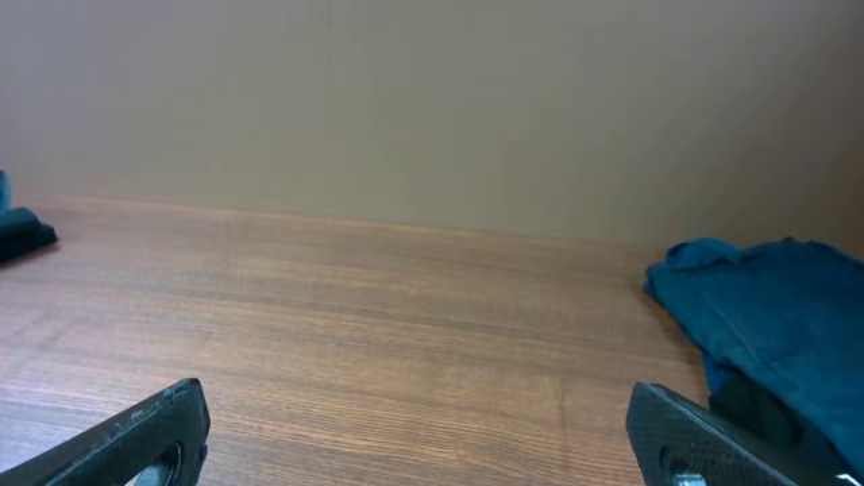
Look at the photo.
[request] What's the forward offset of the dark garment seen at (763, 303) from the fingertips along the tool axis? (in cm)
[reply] 27.6 cm in the pointing direction.
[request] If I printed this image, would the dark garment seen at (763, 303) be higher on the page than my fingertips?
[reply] Yes.
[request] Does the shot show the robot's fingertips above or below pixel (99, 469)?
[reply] The robot's fingertips appear above pixel (99, 469) in the shot.
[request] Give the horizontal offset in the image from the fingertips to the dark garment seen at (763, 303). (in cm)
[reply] Estimate: 31.2 cm to the right.
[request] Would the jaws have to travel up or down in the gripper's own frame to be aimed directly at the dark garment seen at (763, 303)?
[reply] Shift down.
